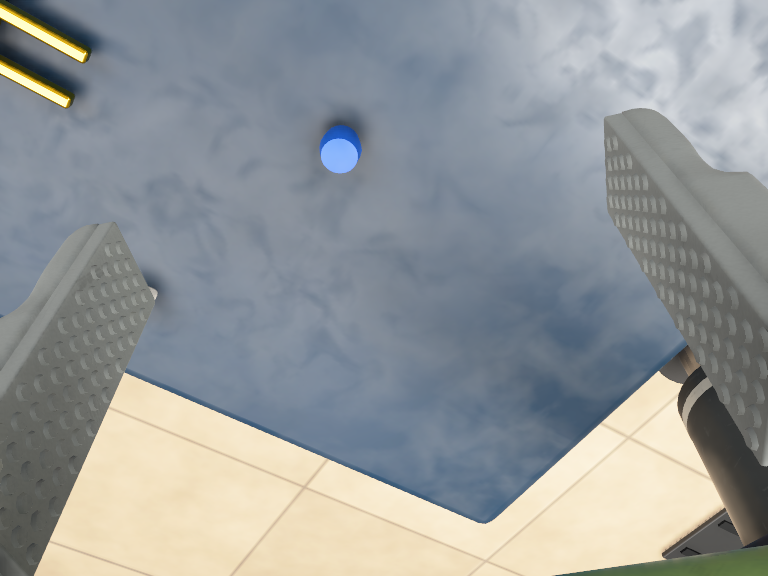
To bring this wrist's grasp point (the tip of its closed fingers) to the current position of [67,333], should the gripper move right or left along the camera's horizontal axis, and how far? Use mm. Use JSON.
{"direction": "left", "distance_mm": 51}

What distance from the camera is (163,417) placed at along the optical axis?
169.5 centimetres

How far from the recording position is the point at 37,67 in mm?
366

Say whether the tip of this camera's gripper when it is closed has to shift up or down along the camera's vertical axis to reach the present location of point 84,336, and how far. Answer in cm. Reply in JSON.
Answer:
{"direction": "down", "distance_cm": 2.4}

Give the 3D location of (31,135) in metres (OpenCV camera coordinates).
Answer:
(-0.199, -0.086, 0.387)

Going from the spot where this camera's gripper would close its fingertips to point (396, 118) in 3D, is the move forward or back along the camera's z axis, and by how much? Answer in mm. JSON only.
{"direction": "forward", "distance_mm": 234}

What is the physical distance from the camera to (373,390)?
491 mm

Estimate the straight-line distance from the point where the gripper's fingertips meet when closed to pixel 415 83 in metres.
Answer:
0.24

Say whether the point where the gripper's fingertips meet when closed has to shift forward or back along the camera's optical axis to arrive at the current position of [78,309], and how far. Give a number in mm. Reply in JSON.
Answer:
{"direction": "back", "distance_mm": 21}

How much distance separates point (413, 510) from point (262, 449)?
0.46 m

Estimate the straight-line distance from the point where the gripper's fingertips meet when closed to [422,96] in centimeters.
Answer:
24.5

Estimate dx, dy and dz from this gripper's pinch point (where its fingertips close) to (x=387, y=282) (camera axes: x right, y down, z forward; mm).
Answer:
(7, 12, 294)

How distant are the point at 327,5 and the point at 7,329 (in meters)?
0.28

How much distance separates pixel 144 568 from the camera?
203.9 cm

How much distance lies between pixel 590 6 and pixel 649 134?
25.9 cm

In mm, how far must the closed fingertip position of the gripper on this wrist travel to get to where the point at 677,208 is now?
65

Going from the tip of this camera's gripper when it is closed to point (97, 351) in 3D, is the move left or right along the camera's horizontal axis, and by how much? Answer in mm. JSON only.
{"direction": "left", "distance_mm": 48}

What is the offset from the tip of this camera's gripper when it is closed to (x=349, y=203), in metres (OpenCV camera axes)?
(-0.016, -0.035, 0.263)

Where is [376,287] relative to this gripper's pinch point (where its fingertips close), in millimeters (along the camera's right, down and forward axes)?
(0, 15, 296)

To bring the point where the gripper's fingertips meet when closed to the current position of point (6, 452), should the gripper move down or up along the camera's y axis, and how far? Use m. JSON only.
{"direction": "down", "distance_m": 0.039}
